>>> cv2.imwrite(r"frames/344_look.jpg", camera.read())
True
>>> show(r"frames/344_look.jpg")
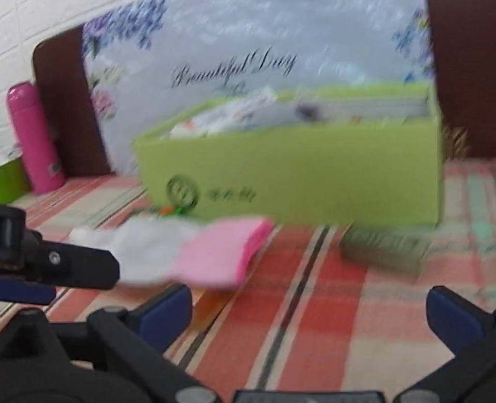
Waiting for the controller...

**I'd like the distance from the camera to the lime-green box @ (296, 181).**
Somewhere near 309 millimeters.

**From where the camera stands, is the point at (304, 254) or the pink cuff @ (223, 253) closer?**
Pretty sure it's the pink cuff @ (223, 253).

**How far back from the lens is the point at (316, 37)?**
404 millimeters or so.

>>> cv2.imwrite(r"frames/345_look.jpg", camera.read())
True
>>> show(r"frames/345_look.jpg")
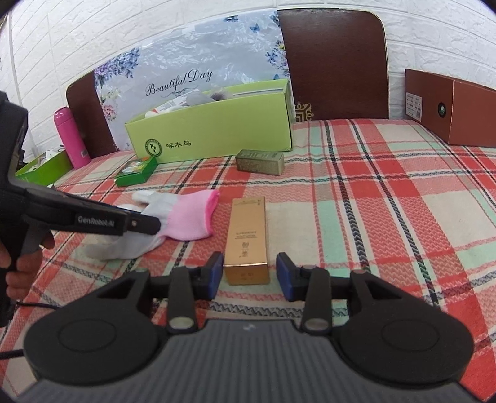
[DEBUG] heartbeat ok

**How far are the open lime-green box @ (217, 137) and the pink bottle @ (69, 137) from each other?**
Approximately 514 millimeters.

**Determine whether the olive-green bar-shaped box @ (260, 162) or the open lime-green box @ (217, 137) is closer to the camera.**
I'd say the olive-green bar-shaped box.

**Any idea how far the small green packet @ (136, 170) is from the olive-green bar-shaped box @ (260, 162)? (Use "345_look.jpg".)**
approx 203 millimeters

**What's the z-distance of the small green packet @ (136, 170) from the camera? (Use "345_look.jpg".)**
341 millimeters.

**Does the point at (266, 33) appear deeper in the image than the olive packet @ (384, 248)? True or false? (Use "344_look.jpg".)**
True

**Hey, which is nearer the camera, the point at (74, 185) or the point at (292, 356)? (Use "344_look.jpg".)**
The nearer one is the point at (292, 356).

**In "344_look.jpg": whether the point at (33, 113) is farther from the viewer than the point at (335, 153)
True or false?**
True

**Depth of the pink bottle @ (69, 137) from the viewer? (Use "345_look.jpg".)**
I'd estimate 506 millimeters.

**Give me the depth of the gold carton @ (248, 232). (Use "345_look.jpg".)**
Approximately 176 millimeters.

